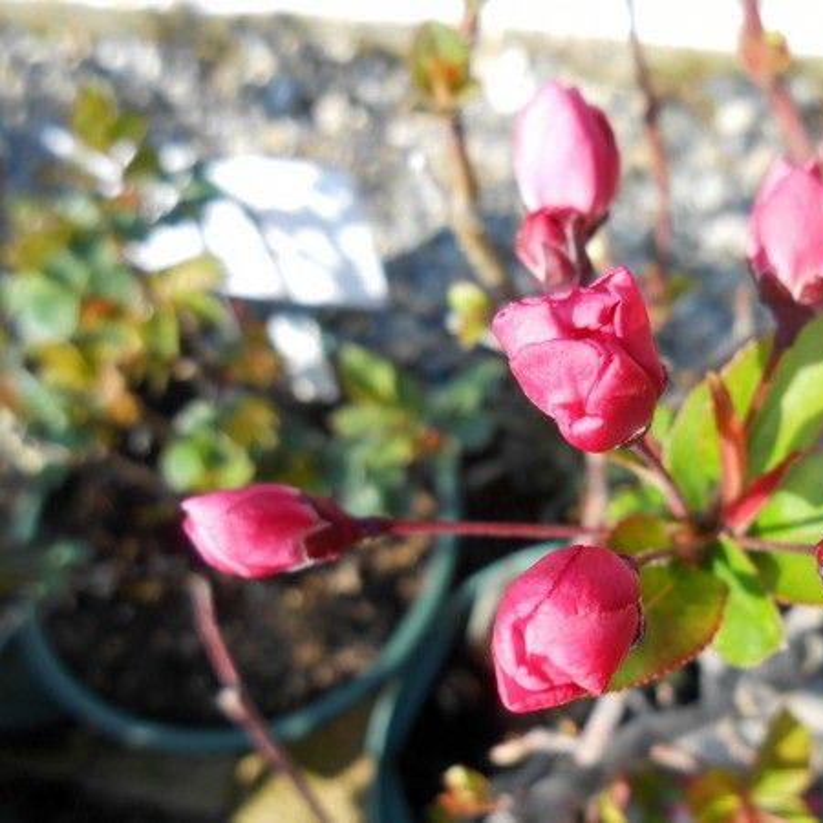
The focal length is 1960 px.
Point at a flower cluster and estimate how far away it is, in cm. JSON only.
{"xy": [606, 414], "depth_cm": 19.8}
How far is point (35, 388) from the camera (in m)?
0.330
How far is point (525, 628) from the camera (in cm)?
19.8
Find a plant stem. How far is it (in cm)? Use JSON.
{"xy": [485, 529], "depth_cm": 22.3}
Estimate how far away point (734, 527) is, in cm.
23.8
